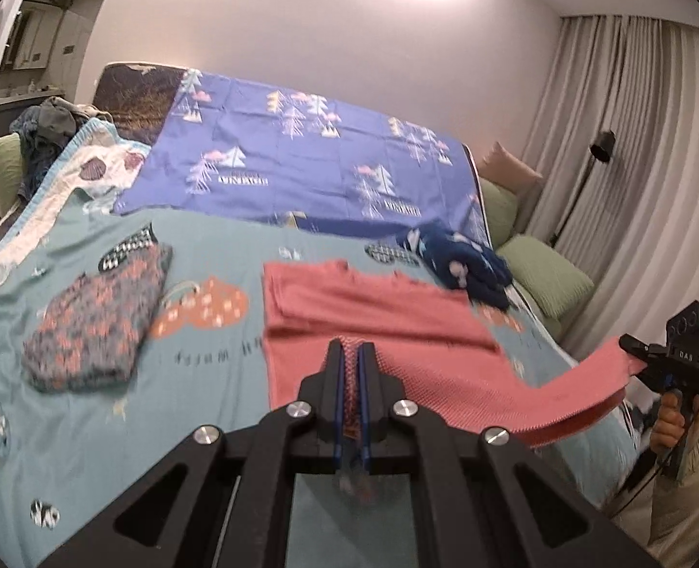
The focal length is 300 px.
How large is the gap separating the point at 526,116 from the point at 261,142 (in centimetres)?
161.9

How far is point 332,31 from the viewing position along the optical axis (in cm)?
102.4

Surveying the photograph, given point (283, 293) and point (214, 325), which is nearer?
point (214, 325)

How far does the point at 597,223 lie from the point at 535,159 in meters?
0.65

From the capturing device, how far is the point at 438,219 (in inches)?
45.12

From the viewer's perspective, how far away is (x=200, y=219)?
596 millimetres

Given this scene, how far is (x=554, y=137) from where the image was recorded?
1.33 metres

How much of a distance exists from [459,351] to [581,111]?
1.75 meters

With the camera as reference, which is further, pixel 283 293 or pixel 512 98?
pixel 512 98

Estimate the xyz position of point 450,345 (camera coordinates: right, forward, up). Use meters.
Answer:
(0.152, 0.425, -0.094)

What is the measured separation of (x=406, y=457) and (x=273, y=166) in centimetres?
104.9

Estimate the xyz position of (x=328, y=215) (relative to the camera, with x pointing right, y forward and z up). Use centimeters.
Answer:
(-6.4, 88.7, 20.7)

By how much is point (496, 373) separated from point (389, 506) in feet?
0.91

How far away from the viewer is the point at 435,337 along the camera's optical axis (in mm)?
427

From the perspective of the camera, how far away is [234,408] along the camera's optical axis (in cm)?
25.0

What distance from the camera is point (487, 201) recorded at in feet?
4.61

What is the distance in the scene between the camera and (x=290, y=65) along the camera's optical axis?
42.38 inches

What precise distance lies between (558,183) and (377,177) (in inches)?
43.83

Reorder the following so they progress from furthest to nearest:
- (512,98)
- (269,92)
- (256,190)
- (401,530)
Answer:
(512,98) → (269,92) → (256,190) → (401,530)

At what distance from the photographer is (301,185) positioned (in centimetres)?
93.9

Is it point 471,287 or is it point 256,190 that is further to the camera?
point 256,190

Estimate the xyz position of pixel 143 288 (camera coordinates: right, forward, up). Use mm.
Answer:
(-318, 382, -9)

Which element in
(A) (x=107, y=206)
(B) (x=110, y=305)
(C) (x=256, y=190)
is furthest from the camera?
(C) (x=256, y=190)
